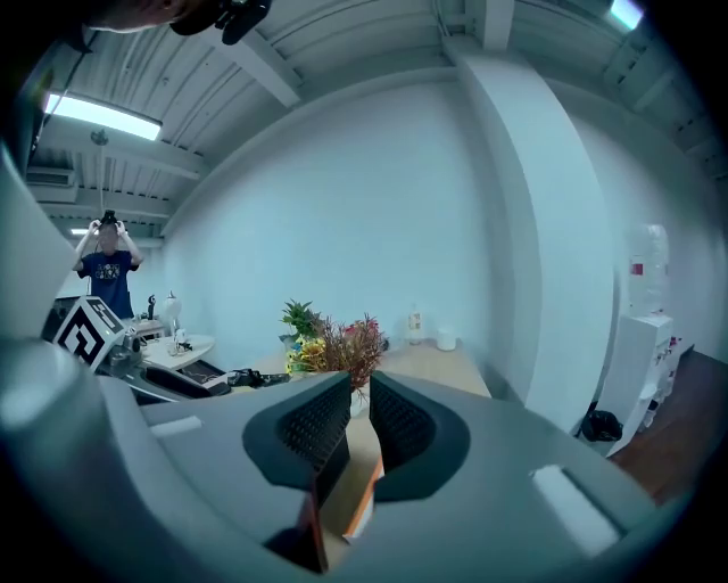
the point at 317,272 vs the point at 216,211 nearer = point at 317,272
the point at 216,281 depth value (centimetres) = 136.9
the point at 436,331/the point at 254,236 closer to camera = point at 436,331
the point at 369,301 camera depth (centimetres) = 101.3
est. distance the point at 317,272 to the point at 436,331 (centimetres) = 81.2
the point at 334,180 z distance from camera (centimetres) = 101.2
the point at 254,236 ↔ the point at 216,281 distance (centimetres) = 68.2
